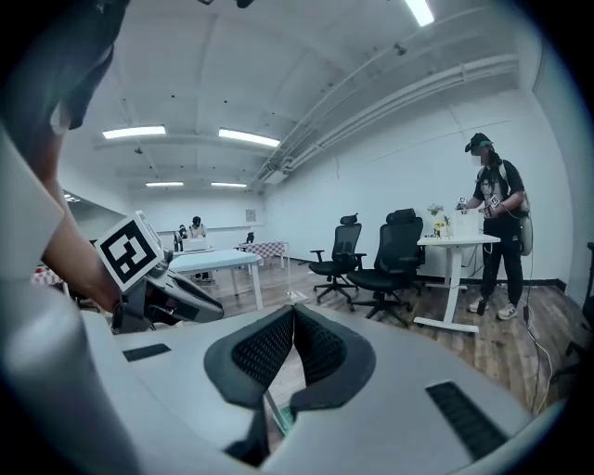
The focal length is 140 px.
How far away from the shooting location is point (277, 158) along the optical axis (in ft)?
12.532

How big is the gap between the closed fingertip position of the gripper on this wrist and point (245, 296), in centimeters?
229.2

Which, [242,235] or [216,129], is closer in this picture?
[216,129]

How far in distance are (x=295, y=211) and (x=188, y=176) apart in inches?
146.25

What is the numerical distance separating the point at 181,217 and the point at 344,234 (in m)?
5.594

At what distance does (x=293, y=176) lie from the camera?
4278 millimetres

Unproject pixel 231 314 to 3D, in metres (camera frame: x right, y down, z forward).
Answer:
(-0.797, 0.984, 1.533)

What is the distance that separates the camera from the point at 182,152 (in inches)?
114.79

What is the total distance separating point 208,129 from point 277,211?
11.413 ft

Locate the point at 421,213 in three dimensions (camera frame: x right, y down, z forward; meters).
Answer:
(1.879, -0.323, 1.655)

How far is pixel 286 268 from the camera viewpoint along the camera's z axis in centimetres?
359.0

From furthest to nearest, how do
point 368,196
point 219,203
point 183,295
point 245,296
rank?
point 219,203, point 368,196, point 245,296, point 183,295

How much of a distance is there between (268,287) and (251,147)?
345.2 centimetres

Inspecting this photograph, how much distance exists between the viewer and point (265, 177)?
4292mm

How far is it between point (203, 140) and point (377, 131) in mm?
3819

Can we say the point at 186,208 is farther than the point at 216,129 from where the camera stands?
Yes

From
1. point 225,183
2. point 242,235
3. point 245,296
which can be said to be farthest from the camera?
point 242,235

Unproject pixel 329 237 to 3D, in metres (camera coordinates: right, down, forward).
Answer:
(0.803, 0.058, 3.288)

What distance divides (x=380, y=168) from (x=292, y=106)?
2.177 metres

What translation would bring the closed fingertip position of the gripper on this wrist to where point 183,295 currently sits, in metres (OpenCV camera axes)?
(-0.142, 0.027, 0.043)

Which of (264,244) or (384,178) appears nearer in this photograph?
(384,178)

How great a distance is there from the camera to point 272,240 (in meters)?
5.884

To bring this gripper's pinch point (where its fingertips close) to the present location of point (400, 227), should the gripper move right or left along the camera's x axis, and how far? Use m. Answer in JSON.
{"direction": "right", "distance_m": 1.149}

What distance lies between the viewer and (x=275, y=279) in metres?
2.767

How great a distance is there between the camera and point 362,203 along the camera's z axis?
2.501 metres

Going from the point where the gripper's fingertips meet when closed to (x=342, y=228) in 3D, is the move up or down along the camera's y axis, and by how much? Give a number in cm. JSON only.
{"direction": "up", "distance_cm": 15.7}

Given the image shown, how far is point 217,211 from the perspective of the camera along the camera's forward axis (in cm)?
517.7
